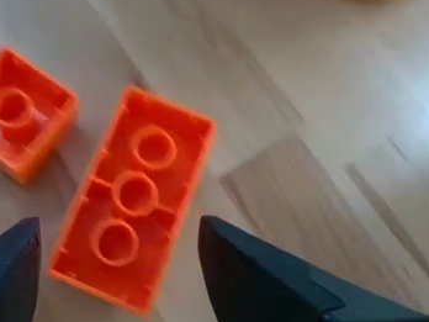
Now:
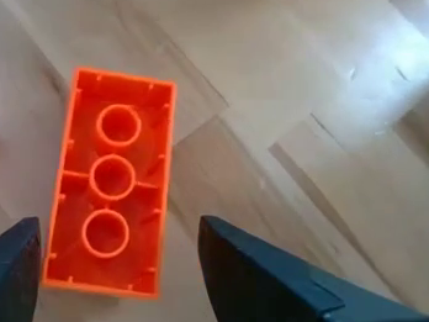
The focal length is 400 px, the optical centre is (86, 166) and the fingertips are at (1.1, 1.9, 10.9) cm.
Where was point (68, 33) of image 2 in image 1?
[155, 44]
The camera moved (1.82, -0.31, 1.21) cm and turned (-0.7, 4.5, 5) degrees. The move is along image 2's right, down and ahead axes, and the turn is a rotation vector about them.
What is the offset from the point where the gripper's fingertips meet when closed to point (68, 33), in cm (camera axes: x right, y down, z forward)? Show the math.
Match in image 1: (155, 44)
Lens distortion: small
With the camera's turn undone = (155, 44) rotated by (0.7, -4.5, -5) degrees = (112, 36)
Shift in x = 112 - 68 = 44 px
Pixels from centre = 112 - 86 = 26 px
Depth = (focal length · move right - pixels from centre · move ahead) / shift = (400 · 1.82 - 26 · 1.21) / 44 = (728 - 31.46) / 44 = 696.54 / 44 = 15.8 cm
Right of the camera = (x - centre x) · depth / focal length = (68 - 86) · 15.8 / 400 = -0.7 cm
Down from the camera = (y - centre y) · depth / focal length = (33 - 166) · 15.8 / 400 = -5.3 cm
Offset = (right, down, depth) - fingertips = (-0.7, -5.3, 15.8) - (1.1, 1.9, 10.9) = (-1.8, -7.2, 4.9) cm
If I closed now, would that point be between the fingertips? no
